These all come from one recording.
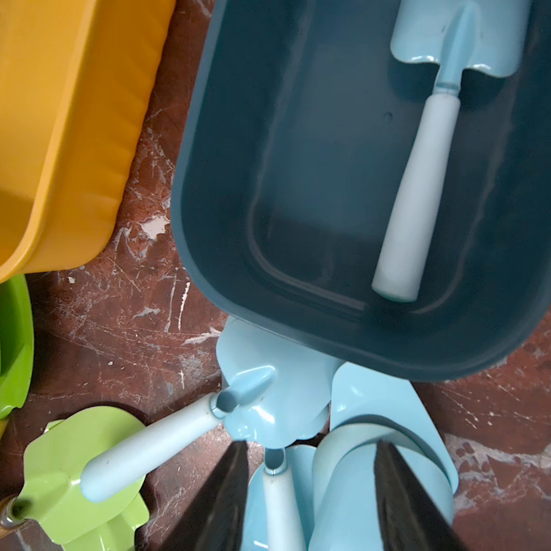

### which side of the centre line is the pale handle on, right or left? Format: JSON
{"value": "right"}

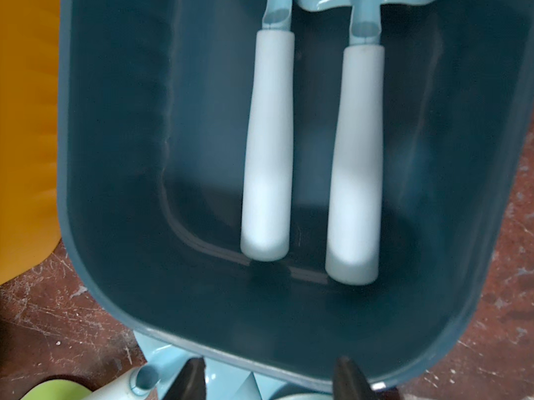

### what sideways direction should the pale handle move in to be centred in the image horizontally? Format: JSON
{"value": "left"}

